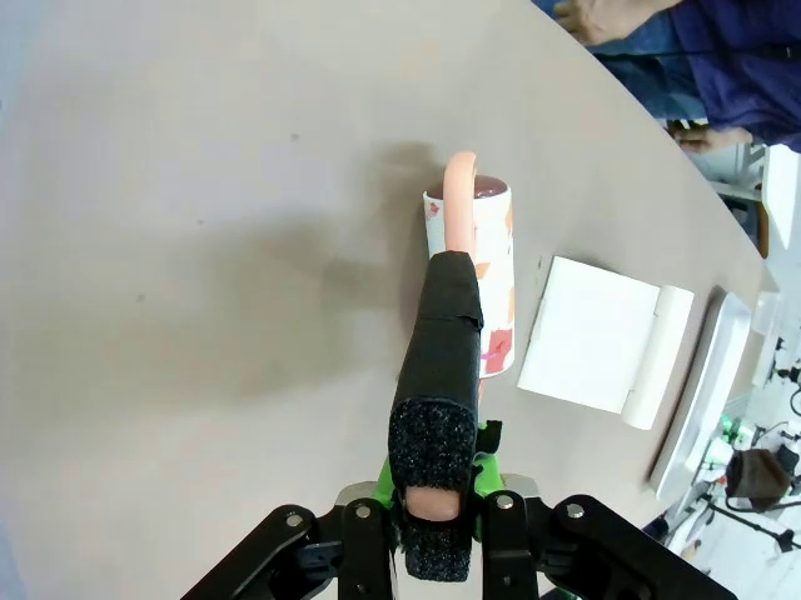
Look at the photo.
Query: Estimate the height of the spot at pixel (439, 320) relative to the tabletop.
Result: Around 4 inches.
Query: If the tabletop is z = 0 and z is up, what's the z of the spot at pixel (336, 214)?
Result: Around 0 inches.
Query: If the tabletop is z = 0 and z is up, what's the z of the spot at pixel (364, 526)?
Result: Around 5 inches.
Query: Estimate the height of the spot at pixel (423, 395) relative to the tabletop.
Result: Around 5 inches.
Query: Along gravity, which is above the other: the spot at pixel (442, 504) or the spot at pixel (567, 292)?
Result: The spot at pixel (442, 504).
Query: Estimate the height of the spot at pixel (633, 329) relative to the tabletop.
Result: Around 2 inches.
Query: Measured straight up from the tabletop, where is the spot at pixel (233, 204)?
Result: Around 0 inches.
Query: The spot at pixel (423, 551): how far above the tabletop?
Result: Around 5 inches.
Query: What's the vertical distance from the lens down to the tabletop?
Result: Around 8 inches.
